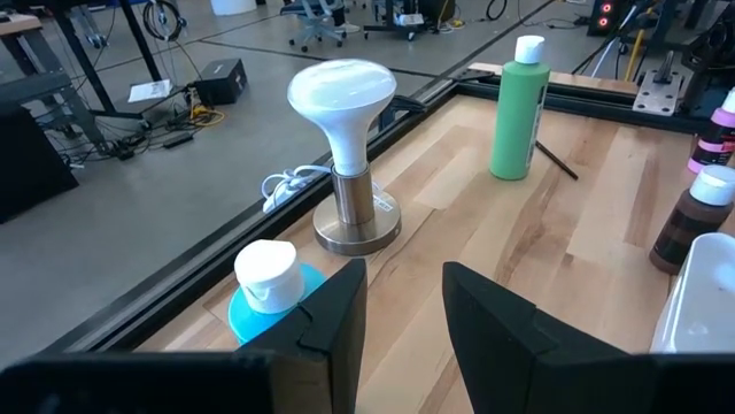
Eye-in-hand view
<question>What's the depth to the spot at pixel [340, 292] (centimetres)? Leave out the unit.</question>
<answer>8</answer>
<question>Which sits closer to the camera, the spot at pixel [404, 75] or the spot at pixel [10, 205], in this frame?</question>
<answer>spot at pixel [10, 205]</answer>
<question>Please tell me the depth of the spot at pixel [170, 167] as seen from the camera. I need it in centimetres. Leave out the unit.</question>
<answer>224</answer>
